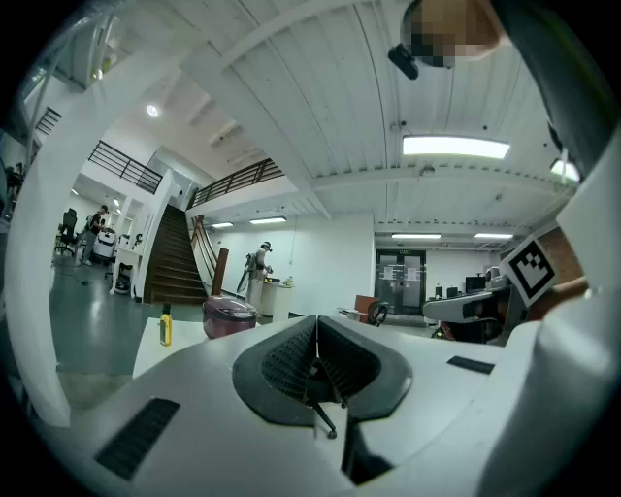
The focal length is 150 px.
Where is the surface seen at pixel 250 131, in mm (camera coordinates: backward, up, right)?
(-1333, 1308, -720)

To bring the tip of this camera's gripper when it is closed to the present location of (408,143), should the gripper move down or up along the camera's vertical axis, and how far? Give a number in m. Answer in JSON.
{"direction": "up", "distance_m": 1.035}

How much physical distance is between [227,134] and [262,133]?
588.5cm

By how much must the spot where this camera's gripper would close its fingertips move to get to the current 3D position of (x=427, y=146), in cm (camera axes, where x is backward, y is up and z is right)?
(-92.0, 102.1, 108.0)

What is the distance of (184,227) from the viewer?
403.4cm

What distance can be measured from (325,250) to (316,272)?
0.53 metres

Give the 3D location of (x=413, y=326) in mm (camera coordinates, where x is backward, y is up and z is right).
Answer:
(-3747, -2533, 3134)

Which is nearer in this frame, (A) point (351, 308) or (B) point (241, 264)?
(A) point (351, 308)

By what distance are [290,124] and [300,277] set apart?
297.0 centimetres

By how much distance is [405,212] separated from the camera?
2.95 m

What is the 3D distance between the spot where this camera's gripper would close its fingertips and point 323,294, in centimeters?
318.1

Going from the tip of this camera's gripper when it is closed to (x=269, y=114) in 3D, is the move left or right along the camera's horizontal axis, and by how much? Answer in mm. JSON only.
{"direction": "left", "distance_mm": 527}

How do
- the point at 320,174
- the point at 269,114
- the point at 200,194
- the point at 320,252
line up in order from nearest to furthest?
the point at 269,114, the point at 320,174, the point at 320,252, the point at 200,194

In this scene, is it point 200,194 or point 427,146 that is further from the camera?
point 200,194

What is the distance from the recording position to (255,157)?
571.1cm

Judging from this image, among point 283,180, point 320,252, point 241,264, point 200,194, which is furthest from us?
point 200,194

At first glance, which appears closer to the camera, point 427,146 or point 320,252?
point 427,146

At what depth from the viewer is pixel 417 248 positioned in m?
4.36

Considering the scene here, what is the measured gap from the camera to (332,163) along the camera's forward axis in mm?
2020

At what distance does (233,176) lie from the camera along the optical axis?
4004 mm

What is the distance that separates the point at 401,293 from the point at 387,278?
2.465 ft

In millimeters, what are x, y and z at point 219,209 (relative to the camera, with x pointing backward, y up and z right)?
(-3507, 1012, -2561)

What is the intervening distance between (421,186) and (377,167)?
0.92 meters

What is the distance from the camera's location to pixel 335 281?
10.158ft

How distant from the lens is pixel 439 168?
1.53 meters

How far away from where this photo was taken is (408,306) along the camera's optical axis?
4449 mm

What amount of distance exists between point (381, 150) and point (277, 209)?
2.80 meters
